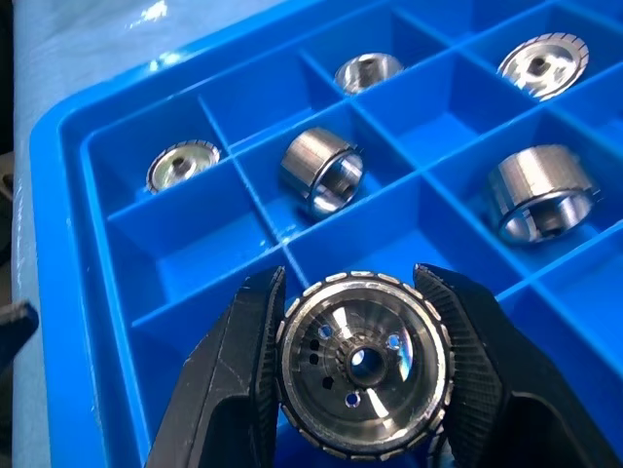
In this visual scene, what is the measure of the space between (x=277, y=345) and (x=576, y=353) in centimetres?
8.3

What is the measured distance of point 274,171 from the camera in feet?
0.535

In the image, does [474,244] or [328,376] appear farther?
[474,244]

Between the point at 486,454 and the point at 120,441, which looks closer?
the point at 486,454

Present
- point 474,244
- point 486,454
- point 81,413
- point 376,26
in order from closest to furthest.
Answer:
point 486,454 → point 81,413 → point 474,244 → point 376,26

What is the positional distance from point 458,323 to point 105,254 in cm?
11.2

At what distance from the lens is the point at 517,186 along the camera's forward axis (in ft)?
0.426

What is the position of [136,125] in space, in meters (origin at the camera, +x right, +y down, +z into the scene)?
(-0.075, -0.047, 0.169)

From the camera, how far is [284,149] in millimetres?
159

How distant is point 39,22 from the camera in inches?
14.30

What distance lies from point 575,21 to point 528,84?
3.7 cm

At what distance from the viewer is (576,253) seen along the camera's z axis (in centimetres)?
11.6

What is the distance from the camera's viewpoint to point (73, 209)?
0.133m

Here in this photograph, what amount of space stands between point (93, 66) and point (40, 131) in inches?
7.15

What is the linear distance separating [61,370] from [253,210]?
0.094 meters

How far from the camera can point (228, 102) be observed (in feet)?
0.598

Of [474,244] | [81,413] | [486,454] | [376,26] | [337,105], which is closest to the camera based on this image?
[486,454]

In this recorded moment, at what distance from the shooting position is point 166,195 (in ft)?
0.477

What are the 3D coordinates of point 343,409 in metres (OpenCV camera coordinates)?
(0.007, 0.035, 0.075)

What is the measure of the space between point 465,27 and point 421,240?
136 mm

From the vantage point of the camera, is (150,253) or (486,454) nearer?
(486,454)

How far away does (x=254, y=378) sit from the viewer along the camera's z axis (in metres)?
0.062

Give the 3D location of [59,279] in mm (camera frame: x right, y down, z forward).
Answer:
(-75, 14, 116)
